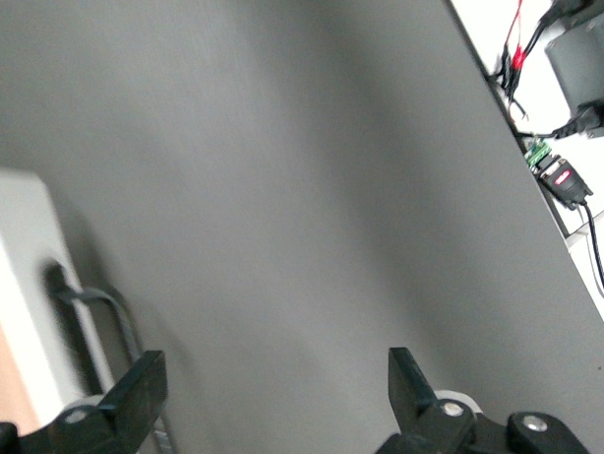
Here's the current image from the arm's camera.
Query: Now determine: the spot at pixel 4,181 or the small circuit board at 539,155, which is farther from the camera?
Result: The small circuit board at 539,155
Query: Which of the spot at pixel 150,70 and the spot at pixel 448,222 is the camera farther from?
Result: The spot at pixel 448,222
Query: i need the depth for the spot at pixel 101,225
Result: 353 mm
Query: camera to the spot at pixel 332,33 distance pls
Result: 376 mm
